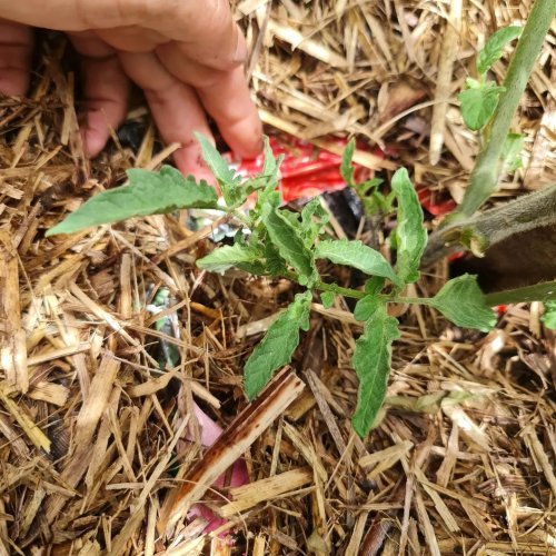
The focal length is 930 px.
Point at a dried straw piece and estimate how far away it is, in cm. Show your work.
Pixel: (231, 445)
Opposite edges: (157, 527), (295, 376)
Apparent size = √((295 - 157)² + (527 - 376)²) = 205 px
True size ≈ 10.2 cm
Depth = focal length × true size / apparent size = 930 × 10.2 / 205 = 46.3 cm
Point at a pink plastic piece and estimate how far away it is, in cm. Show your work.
Pixel: (221, 482)
Opposite edges: (196, 404), (222, 537)
Apparent size = √((222 - 196)² + (537 - 404)²) = 136 px
True size ≈ 6.9 cm
Depth = focal length × true size / apparent size = 930 × 6.9 / 136 = 47.2 cm
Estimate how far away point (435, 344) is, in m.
0.526
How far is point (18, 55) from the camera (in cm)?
51.9
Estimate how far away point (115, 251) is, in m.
0.502
